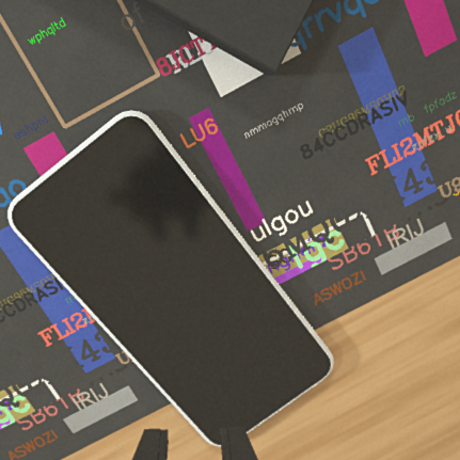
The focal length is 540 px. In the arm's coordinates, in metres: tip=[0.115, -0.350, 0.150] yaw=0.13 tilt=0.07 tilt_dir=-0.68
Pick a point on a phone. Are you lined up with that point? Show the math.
Phone: pixel (170, 278)
Going straight down, the gripper lands at: (182, 293)
Gap right in the picture ≈ -0.005 m
Gap up in the picture ≈ 0.008 m
Picture right, in the arm's axes = (cos(yaw), sin(yaw)) = (cos(0.13), sin(0.13)) = (0.992, 0.130)
Picture up, in the arm's axes = (-sin(yaw), cos(yaw)) = (-0.130, 0.992)
Move = gap right · picture right + gap up · picture up = -0.005 · (0.992, 0.130) + 0.008 · (-0.130, 0.992) = (-0.006, 0.007) m
New position = tip + move = (0.115, -0.350) + (-0.006, 0.007) = (0.109, -0.343) m
Length of the move = √((-0.006)² + 0.007²) = 0.009 m
Lined up (within 0.02 m)? 0.009 < 0.02, so yes
